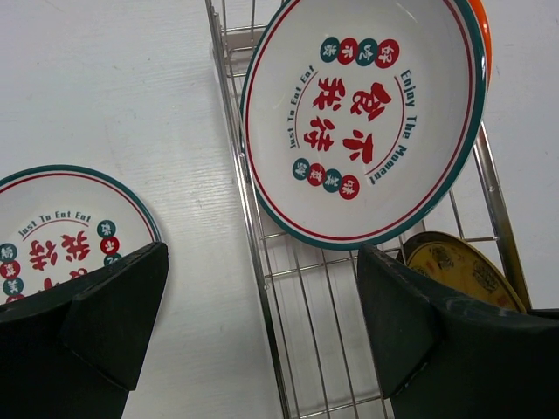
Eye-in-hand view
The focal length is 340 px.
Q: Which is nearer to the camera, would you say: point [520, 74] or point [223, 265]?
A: point [223, 265]
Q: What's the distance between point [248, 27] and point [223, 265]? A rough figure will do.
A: approximately 262 mm
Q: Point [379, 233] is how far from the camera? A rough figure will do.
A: approximately 228 mm
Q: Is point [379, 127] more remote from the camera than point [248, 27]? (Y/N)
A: N
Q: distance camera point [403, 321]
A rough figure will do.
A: approximately 95 mm
